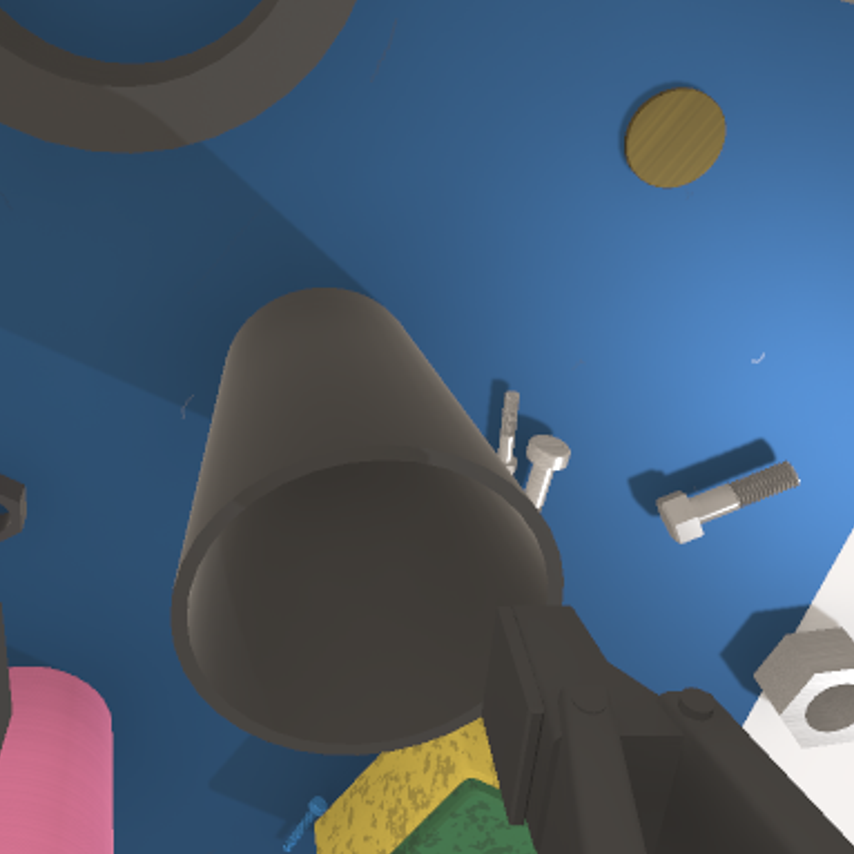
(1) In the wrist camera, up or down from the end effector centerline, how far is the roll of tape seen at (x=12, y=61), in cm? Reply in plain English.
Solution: A correction of 8.1 centimeters up.
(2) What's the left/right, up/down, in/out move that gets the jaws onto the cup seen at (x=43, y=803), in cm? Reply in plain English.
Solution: About 5.6 centimeters to the left, 10.2 centimeters down and 5.9 centimeters forward.
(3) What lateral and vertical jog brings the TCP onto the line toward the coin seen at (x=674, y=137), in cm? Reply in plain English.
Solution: Move 10.2 centimeters to the right and 5.7 centimeters up to align with the coin seen at (x=674, y=137).
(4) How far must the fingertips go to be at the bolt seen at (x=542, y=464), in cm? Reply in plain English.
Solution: Around 13.2 centimeters, I'd say.
